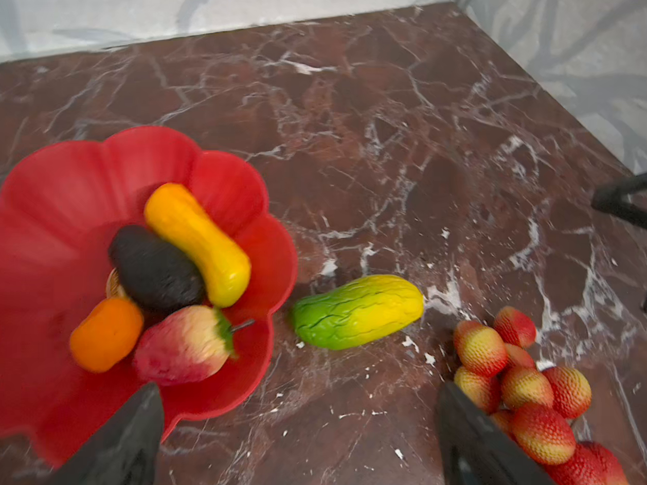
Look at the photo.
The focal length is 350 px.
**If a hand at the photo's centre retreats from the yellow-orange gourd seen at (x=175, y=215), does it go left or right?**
right

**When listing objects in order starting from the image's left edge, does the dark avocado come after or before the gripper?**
before

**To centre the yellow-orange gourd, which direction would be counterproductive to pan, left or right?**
right

